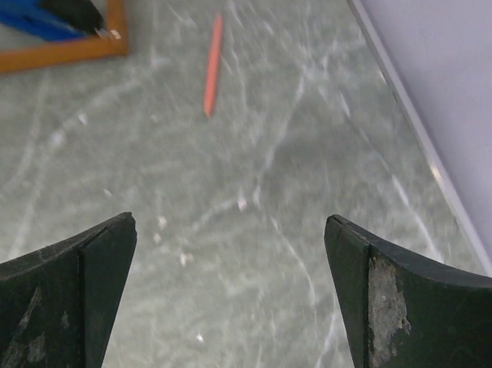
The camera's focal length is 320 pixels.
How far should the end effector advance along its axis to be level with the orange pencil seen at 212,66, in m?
0.250 m.

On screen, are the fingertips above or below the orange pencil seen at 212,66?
The fingertips appear below the orange pencil seen at 212,66 in the image.

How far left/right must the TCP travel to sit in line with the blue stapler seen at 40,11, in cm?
That's 21.1 cm to the left.

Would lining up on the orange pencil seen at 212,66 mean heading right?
no

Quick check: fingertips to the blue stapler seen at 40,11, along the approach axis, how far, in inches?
Close to 10.6 in.

